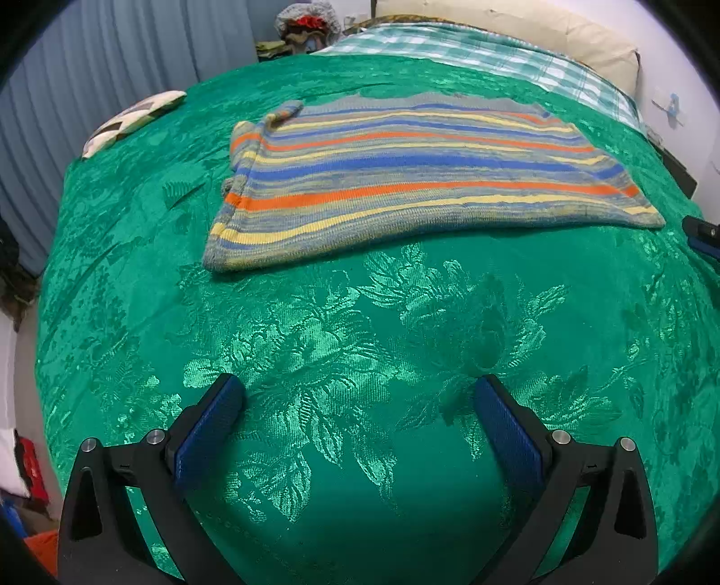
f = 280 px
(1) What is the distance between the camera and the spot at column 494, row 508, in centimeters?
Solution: ~6.9 cm
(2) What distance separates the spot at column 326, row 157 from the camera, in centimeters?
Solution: ~18.1 cm
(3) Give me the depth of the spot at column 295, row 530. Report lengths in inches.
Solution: ~2.8 in
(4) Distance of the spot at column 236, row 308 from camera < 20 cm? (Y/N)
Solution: Y
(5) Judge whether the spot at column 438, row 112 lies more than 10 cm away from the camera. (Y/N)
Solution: Y
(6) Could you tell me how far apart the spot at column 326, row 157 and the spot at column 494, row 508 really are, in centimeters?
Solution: ~22.1 cm
